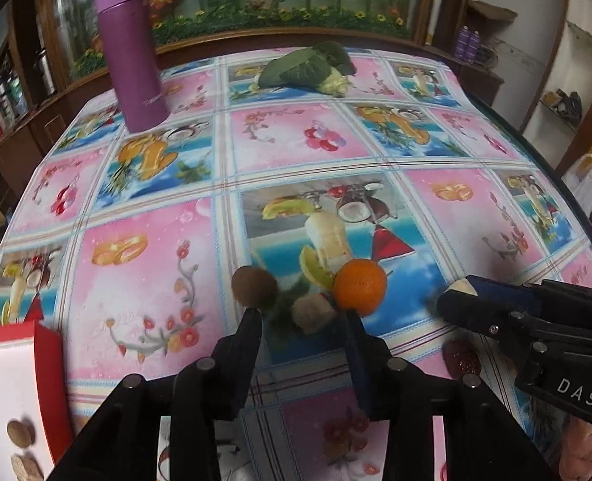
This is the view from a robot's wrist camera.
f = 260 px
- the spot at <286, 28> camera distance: 84cm
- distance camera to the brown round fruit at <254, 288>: 14cm
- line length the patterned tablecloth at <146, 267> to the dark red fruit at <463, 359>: 21cm
